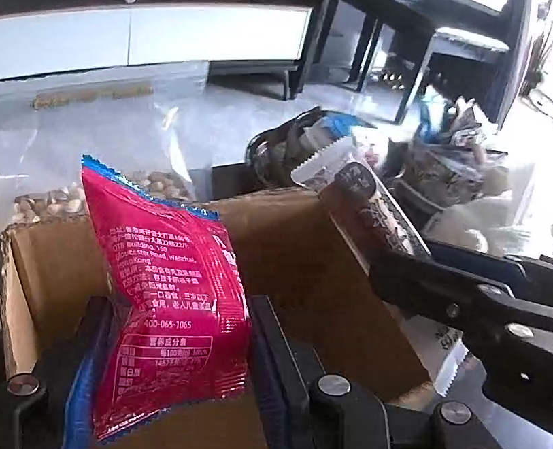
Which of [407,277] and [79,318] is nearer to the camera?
[407,277]

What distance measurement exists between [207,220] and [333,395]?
0.226ft

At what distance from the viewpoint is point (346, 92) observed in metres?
1.842

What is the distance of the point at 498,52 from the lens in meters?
1.811

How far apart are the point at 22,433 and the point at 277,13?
57.56 inches

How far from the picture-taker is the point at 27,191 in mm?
303

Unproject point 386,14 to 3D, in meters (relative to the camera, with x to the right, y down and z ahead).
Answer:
(0.528, -0.891, 1.633)

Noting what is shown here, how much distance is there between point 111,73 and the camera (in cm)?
28.7

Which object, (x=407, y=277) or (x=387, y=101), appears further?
(x=387, y=101)

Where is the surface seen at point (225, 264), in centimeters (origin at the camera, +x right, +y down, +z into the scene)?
(-1.4, 1.2, 11.8)

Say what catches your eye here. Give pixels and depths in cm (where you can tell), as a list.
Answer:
- pink snack packet (173, 304): 9.6 cm
- open cardboard box (40, 290): 22.2 cm
- clear nut bag (88, 127)
- bar (370, 209): 15.5 cm

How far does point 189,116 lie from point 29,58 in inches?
37.05

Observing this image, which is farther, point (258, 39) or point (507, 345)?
point (258, 39)

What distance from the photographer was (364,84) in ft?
6.245

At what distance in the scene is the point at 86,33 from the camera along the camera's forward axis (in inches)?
39.92

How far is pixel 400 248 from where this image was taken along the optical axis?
0.508 ft

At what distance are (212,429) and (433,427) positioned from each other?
24.4 cm

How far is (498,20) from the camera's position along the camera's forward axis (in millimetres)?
1795
